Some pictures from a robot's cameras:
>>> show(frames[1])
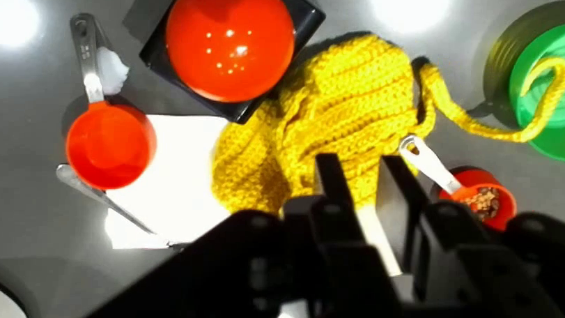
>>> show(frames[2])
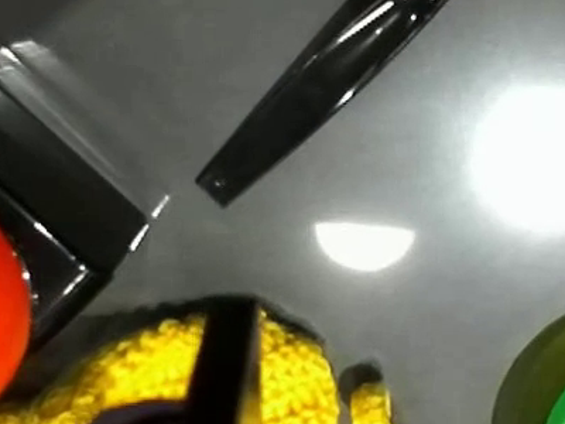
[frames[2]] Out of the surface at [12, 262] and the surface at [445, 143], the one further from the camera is the surface at [445, 143].
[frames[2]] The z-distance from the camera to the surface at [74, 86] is 41.0 cm.
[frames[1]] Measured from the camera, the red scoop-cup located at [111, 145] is 47.7 cm away.
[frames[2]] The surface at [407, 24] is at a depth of 37.8 cm.
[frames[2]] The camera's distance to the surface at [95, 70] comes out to 40.8 cm.
